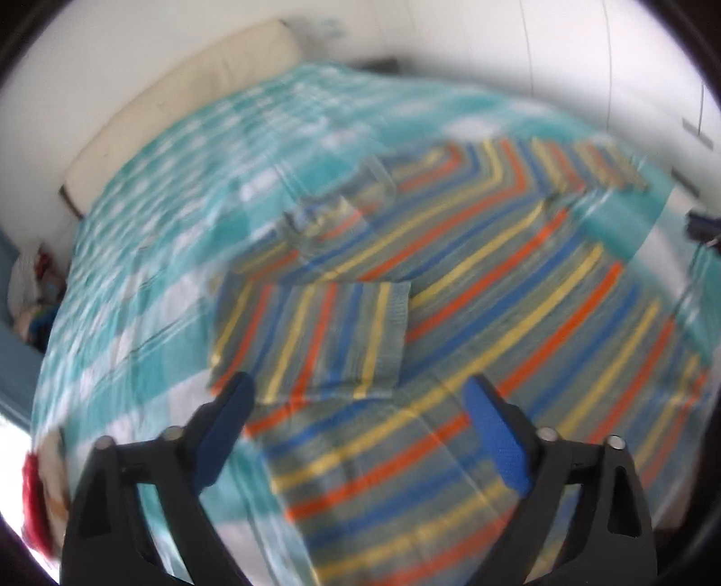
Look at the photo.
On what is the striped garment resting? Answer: The striped garment is resting on a bed with a checked cover.
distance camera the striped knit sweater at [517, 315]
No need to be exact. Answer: 19 centimeters.
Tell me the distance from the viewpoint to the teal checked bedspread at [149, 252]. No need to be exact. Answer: 50 centimeters.
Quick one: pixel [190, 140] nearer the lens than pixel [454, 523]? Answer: No.
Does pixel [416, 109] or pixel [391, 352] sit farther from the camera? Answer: Pixel [416, 109].
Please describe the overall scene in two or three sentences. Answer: A long-sleeved garment with blue, yellow, orange-red and grey stripes is spread out on a bed, with one sleeve folded across it. The bed has a teal-and-white checked cover and a cream headboard, and white cabinet-like panels stand beyond it. Two dark gripper fingers with blue pads extend into the view from the bottom.
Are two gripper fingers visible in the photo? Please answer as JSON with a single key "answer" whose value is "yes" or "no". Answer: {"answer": "yes"}
